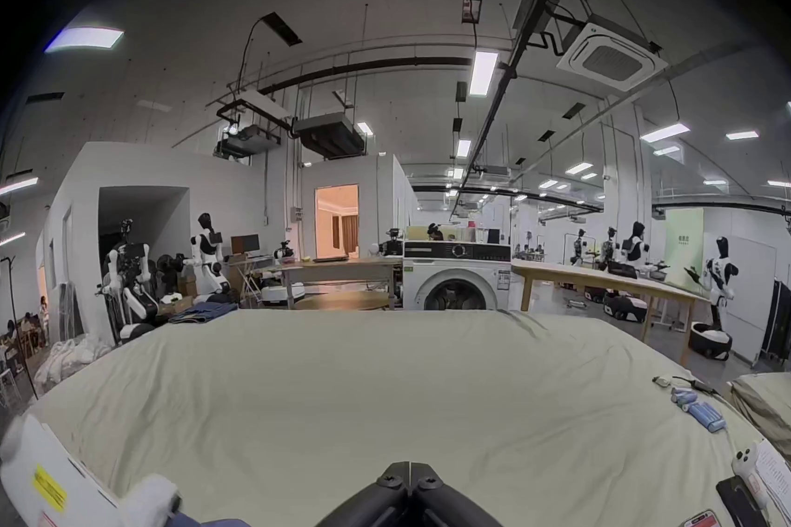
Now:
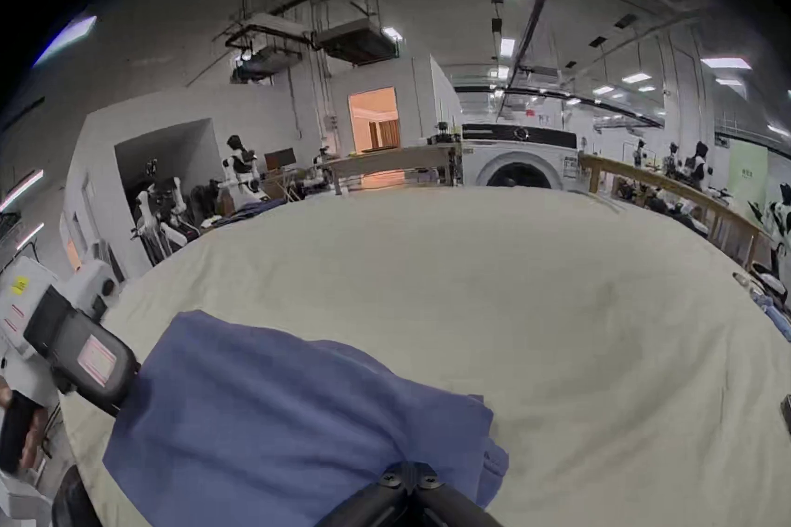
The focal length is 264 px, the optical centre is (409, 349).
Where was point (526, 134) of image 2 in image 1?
[463, 250]
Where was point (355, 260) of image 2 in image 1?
[275, 425]
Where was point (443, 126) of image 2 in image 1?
[394, 233]
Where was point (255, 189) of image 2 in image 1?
[216, 272]
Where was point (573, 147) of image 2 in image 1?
[506, 260]
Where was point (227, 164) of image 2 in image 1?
[194, 241]
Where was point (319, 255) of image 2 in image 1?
[248, 410]
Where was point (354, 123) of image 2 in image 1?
[318, 216]
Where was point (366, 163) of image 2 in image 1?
[318, 273]
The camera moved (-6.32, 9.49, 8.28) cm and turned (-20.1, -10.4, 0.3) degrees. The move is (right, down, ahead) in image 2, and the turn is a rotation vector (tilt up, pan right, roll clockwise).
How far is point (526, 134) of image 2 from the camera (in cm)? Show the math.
Same point in image 1: (463, 250)
Lens distortion: too large to triangulate
Estimated depth ≈ 89.4 cm
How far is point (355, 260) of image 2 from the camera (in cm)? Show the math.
Same point in image 1: (275, 425)
Lens distortion: too large to triangulate
Estimated depth ≈ 32.3 cm
